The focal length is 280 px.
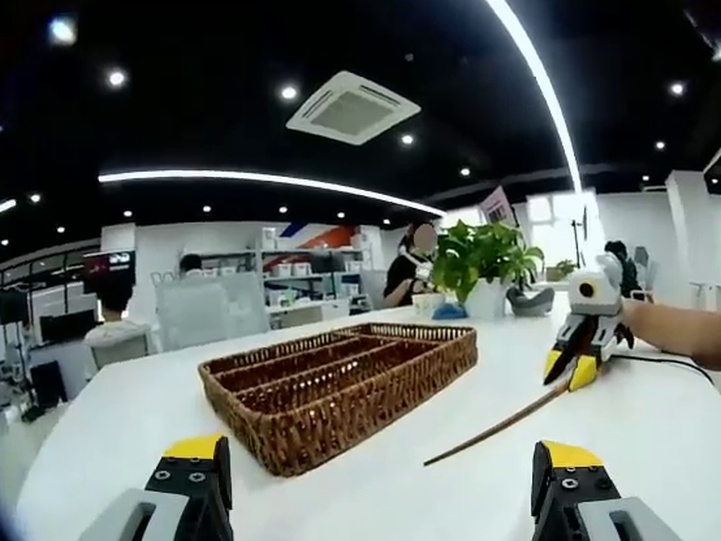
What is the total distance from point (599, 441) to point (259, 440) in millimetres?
255

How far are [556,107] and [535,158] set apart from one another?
4.337ft

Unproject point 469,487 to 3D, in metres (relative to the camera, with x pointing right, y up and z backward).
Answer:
(0.064, -0.130, -0.119)

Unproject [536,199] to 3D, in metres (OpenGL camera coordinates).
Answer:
(2.886, 1.294, -3.817)

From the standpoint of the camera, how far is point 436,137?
2.86 meters

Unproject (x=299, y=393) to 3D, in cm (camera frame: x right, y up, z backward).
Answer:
(-6.5, -12.5, -25.9)

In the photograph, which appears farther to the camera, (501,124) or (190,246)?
(190,246)

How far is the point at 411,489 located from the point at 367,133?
266.4 centimetres

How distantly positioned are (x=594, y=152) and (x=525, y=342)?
13.042ft

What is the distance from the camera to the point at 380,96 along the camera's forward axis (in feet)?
6.22

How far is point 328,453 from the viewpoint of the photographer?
17.5 centimetres

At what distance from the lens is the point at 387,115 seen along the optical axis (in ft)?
7.01

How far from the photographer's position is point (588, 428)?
0.14m

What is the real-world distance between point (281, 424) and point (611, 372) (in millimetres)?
370

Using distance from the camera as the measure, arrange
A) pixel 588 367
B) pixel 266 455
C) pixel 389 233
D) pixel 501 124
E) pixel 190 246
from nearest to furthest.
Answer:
pixel 266 455
pixel 588 367
pixel 501 124
pixel 190 246
pixel 389 233

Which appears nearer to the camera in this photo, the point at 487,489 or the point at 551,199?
the point at 487,489

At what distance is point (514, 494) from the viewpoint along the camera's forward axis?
10.0 centimetres

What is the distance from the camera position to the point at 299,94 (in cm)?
201.6

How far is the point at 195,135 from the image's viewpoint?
2.18m

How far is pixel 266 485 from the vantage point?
13.7cm

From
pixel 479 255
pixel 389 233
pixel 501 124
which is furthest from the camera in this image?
pixel 389 233

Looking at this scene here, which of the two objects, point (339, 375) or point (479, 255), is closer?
point (339, 375)

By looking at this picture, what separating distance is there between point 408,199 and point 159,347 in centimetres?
446.8
